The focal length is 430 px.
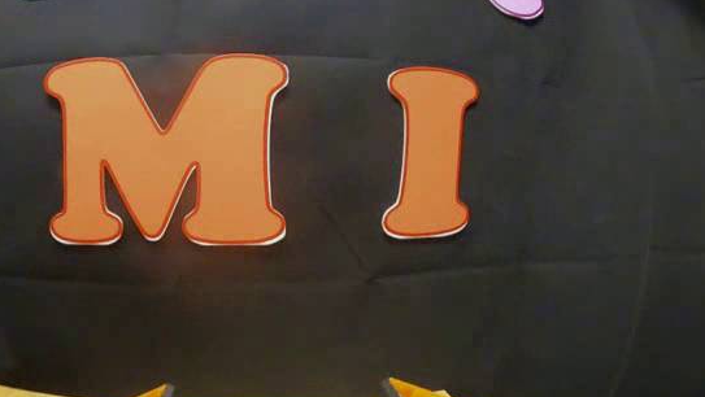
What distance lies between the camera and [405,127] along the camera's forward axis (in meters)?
0.645

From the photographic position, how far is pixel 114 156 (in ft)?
1.667

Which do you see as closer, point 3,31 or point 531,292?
point 3,31

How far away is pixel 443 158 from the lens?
0.670m

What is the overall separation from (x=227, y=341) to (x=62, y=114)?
0.468m

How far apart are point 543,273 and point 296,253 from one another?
1.593 feet

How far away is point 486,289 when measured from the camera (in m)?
0.728

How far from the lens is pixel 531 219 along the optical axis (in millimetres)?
745

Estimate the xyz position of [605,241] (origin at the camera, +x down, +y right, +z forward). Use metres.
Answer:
(0.101, 0.560, 0.786)

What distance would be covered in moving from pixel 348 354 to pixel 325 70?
0.519 m

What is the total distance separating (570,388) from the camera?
0.788 metres

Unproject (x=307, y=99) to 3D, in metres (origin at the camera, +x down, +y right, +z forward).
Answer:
(-0.164, -0.063, 0.593)

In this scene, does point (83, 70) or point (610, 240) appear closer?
point (83, 70)

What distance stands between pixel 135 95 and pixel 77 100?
0.293 ft

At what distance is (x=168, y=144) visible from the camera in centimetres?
53.1

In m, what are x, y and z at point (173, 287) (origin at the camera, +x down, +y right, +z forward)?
(0.150, -0.259, 0.561)

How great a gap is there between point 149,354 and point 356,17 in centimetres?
69.8

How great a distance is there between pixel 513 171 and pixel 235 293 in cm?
53.1

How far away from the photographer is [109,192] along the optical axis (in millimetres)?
514

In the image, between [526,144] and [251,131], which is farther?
[526,144]

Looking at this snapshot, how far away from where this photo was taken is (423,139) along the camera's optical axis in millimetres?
656
